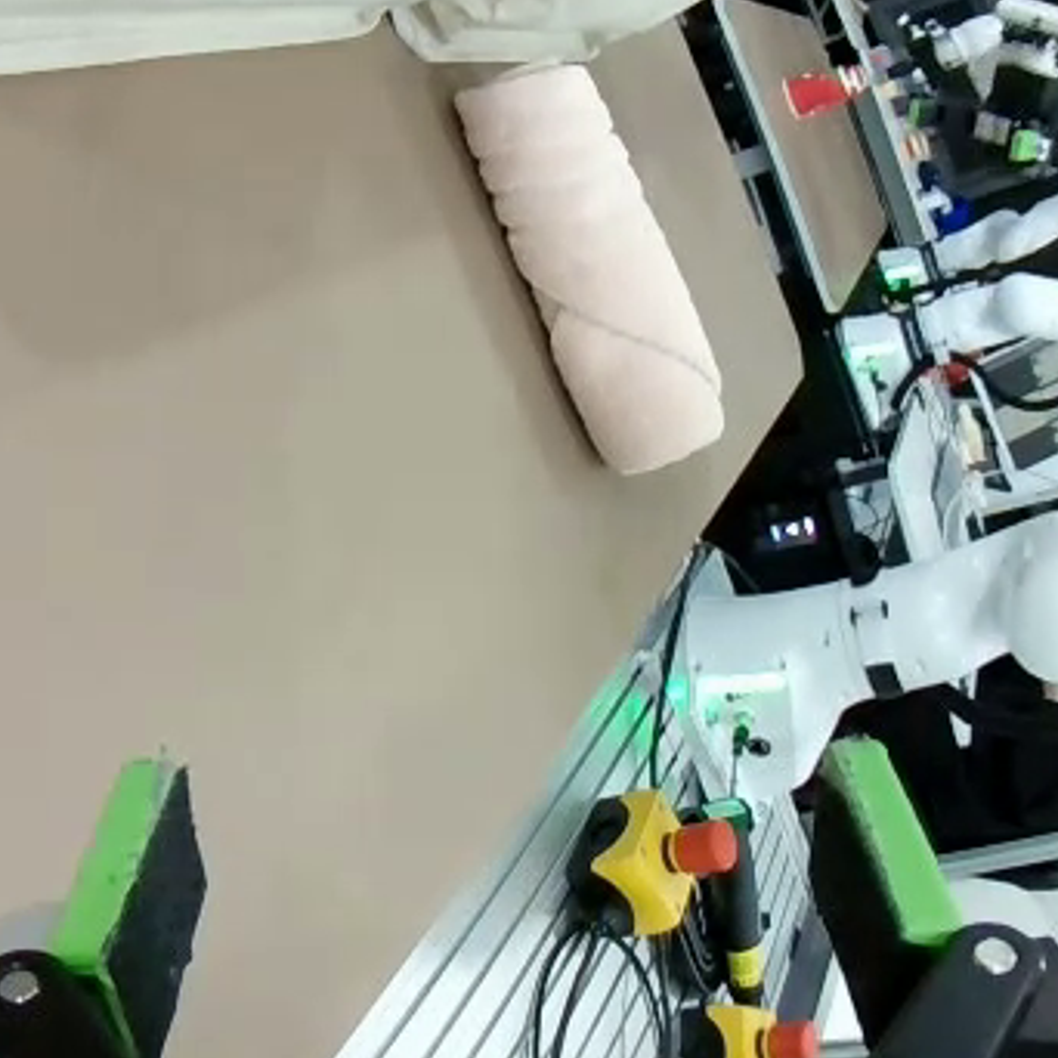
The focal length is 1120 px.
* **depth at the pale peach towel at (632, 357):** 55.2 cm.
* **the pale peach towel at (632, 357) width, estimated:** 7.1 cm.
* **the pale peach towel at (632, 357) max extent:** 20.9 cm.
